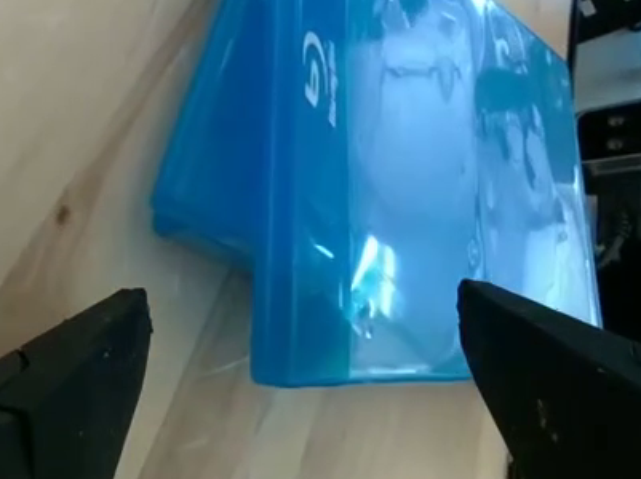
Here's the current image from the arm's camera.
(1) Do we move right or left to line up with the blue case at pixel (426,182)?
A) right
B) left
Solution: A
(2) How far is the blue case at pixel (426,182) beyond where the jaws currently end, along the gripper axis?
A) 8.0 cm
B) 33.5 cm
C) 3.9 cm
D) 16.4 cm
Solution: C
